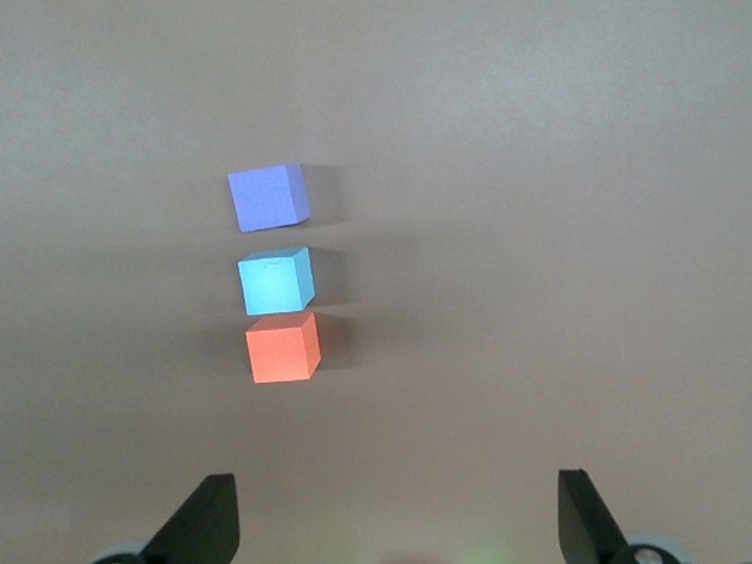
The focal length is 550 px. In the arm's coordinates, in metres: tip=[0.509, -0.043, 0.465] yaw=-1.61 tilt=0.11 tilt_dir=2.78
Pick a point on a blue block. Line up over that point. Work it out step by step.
Blue block: at (276, 279)
Where the gripper would land: (435, 242)
Error right in the image ≈ -0.163 m
Error up in the image ≈ -0.026 m
Image right, in the arm's axes = (cos(yaw), sin(yaw)) = (cos(-1.61), sin(-1.61)) = (-0.039, -0.999)
Image up, in the arm's axes = (-sin(yaw), cos(yaw)) = (0.999, -0.039)
Move = error right · image right + error up · image up = -0.163 · (-0.039, -0.999) + (-0.026) · (0.999, -0.039) = (-0.020, 0.164) m
New position = tip + move = (0.509, -0.043) + (-0.020, 0.164) = (0.489, 0.121) m
Length of the move = √((-0.020)² + 0.164²) = 0.165 m
Lined up already (within 0.02 m)? 0.165 ≥ 0.02, so no
